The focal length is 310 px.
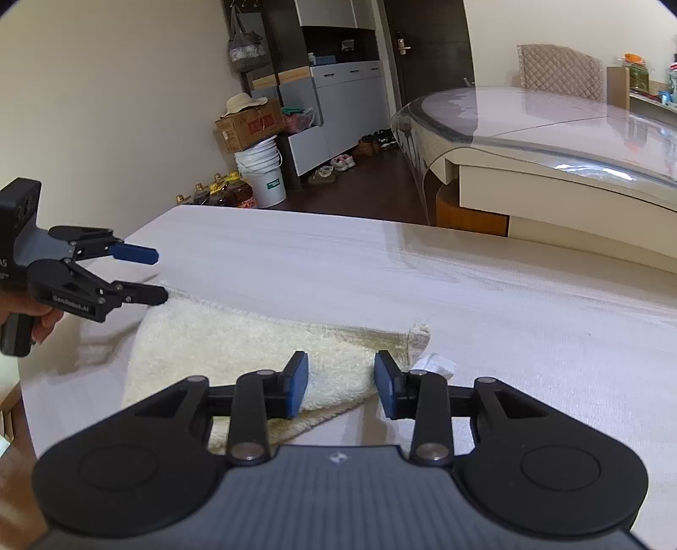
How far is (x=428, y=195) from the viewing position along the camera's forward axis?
1.010ft

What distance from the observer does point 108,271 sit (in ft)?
1.258

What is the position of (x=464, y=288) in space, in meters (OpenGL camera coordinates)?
(0.094, -0.001, -0.223)

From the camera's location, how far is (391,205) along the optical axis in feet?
5.947

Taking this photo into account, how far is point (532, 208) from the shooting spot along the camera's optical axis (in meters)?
0.227

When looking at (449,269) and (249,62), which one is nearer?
(449,269)

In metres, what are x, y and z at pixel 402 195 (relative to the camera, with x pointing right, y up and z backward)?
(0.396, 0.579, -1.894)

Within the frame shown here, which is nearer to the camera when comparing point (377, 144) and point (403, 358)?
point (403, 358)

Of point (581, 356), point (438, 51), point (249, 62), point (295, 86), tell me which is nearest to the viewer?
point (581, 356)

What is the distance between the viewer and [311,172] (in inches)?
91.21

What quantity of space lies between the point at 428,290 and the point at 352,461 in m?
0.191

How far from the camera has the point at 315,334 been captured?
19.6 centimetres

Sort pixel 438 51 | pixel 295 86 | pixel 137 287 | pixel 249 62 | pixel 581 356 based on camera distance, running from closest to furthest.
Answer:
pixel 581 356 < pixel 137 287 < pixel 249 62 < pixel 295 86 < pixel 438 51

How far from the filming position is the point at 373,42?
251.8 cm

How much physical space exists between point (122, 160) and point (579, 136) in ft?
6.417

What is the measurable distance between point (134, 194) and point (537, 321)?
195.4 cm

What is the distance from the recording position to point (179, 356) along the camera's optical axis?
19.3 centimetres

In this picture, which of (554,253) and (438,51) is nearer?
(554,253)

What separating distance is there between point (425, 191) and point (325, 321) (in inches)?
7.05

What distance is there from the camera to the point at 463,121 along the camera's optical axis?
28.1 cm

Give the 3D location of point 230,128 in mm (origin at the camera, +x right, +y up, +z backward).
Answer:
(-681, 997, -1711)

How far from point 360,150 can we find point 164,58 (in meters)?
1.813

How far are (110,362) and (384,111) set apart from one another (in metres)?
3.339
